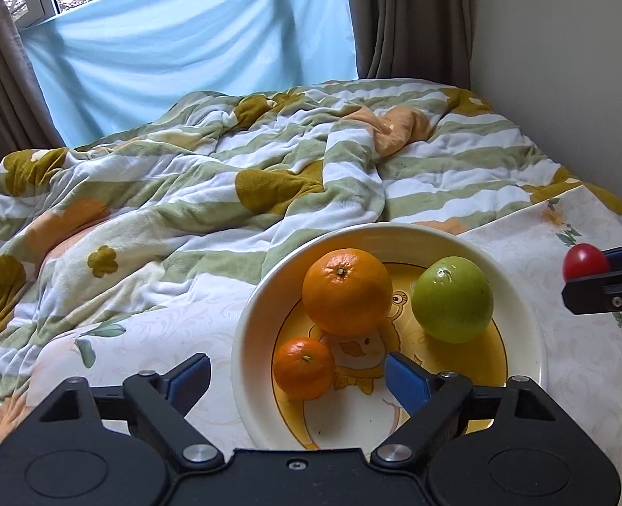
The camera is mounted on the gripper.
Q: The spot at (501, 304) — depth, in centimetres?
A: 19.8 cm.
Q: what is distance between the spot at (424, 69) and the spot at (501, 304)
I need it in centimetres.
A: 123.7 cm.
Q: How far is the spot at (424, 69) from me, looking through this camera, in centimetres?
A: 111.1 cm.
